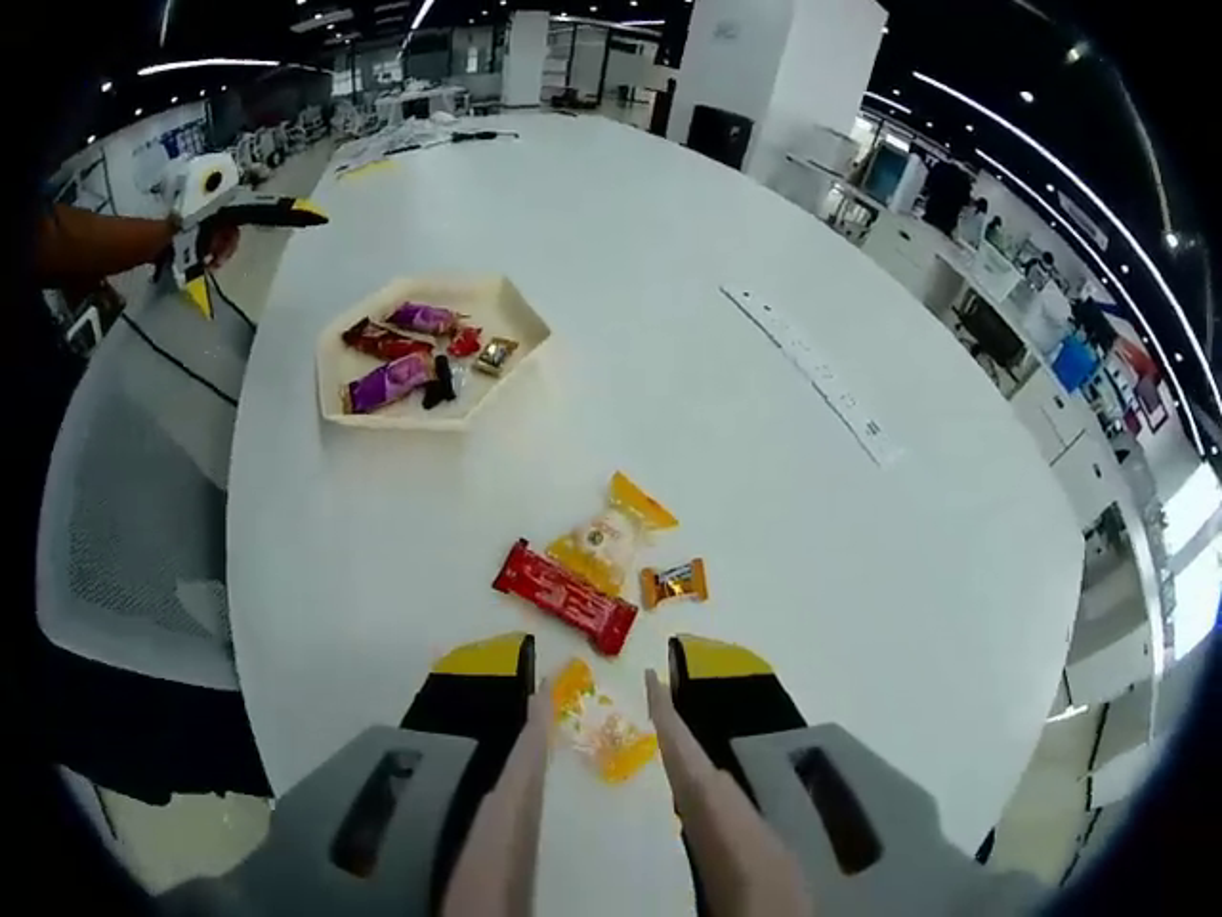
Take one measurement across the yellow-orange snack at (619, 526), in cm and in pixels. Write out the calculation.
Real span ≈ 6.6 cm
Endpoints: (579, 575), (646, 494)
Span in pixels = √((646 − 579)² + (575 − 494)²) = 105 px
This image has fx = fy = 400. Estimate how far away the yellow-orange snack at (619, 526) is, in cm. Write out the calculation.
Depth = focal length × real span / span in pixels = 400 × 6.6 / 105 = 25.1 cm
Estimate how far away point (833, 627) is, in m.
0.243
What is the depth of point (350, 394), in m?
0.281
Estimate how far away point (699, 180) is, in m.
0.801
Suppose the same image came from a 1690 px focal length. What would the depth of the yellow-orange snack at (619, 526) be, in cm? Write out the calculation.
Depth = focal length × real span / span in pixels = 1690 × 6.6 / 105 = 106.2 cm
